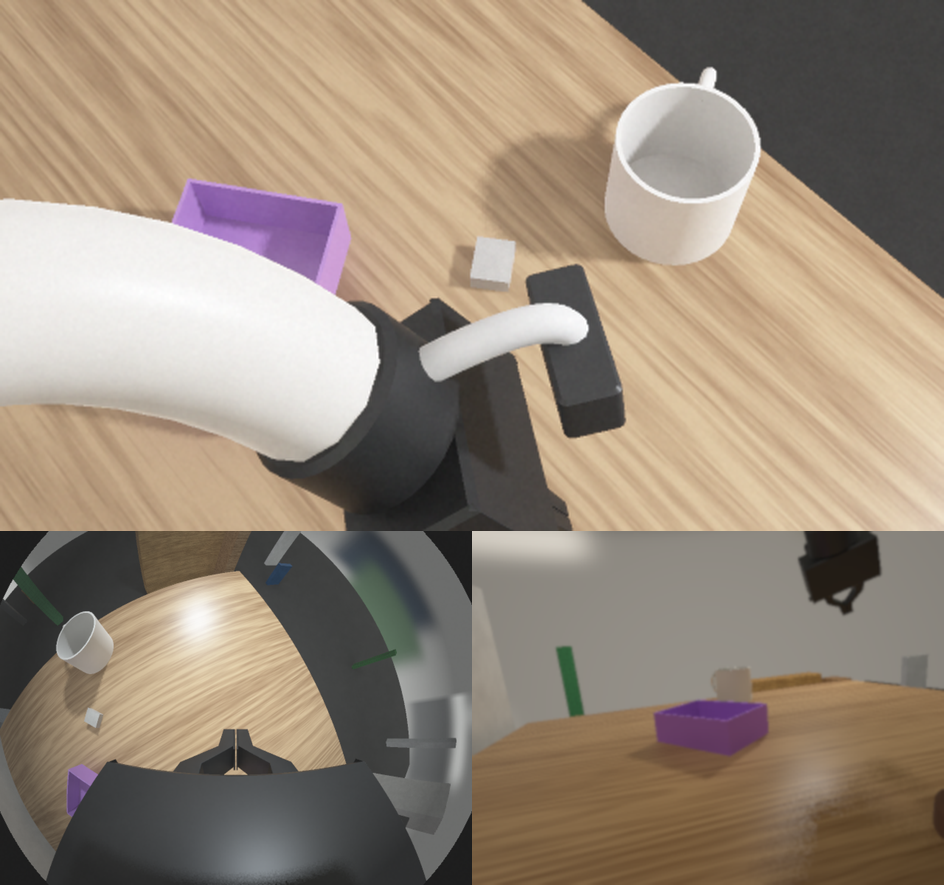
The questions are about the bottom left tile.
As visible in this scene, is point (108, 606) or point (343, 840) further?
point (108, 606)

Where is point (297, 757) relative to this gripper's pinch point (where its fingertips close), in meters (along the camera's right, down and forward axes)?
(0.138, 0.089, 0.220)

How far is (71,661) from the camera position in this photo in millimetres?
151

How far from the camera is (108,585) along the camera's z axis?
2.999ft

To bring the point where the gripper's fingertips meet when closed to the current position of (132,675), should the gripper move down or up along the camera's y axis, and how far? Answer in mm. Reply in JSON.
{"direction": "up", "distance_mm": 82}

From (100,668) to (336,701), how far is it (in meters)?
1.88

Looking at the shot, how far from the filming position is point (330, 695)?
149.3 centimetres

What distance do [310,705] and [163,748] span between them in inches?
12.92

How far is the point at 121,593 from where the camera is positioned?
3.155 ft

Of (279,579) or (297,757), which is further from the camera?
(279,579)

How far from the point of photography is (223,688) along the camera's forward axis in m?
0.29

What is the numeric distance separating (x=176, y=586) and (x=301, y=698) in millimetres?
395

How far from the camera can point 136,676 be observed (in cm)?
24.9

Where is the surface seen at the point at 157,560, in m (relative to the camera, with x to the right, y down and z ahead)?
(-0.579, -1.085, 0.721)

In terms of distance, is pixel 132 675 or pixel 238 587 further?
pixel 238 587

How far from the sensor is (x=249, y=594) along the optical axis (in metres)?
0.34

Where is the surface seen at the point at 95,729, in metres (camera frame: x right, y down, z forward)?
(-0.260, 0.039, 0.217)

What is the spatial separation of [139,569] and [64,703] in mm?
1815

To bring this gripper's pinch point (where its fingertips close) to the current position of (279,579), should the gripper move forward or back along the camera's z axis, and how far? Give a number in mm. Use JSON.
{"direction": "forward", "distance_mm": 1251}

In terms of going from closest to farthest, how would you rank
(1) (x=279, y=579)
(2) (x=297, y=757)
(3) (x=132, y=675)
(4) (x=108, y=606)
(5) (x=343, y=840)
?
1. (5) (x=343, y=840)
2. (3) (x=132, y=675)
3. (2) (x=297, y=757)
4. (4) (x=108, y=606)
5. (1) (x=279, y=579)

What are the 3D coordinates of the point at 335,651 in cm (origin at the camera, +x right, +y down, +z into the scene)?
(122.0, -68.9, 161.0)

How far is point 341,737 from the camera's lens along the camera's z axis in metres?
1.50

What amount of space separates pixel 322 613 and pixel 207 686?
7.133 ft

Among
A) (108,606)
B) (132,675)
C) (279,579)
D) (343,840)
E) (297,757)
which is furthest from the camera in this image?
(279,579)

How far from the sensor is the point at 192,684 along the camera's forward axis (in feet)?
0.91

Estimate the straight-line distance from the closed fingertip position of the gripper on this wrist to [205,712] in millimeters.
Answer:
182

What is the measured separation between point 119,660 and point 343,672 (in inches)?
81.59
